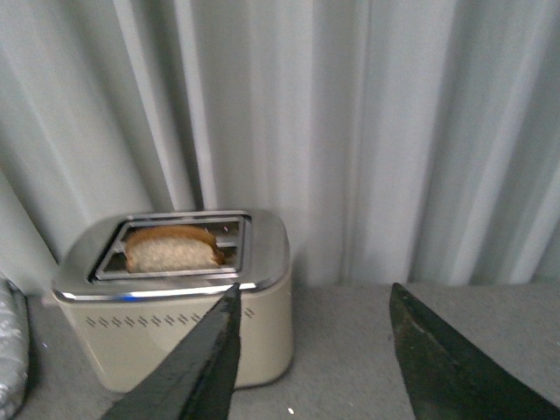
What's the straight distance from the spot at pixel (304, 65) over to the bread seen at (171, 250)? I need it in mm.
~261 millimetres

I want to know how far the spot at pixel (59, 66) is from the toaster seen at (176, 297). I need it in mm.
~303 millimetres

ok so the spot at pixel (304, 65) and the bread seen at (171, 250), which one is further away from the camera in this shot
the spot at pixel (304, 65)

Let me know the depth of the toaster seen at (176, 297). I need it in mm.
~335 millimetres

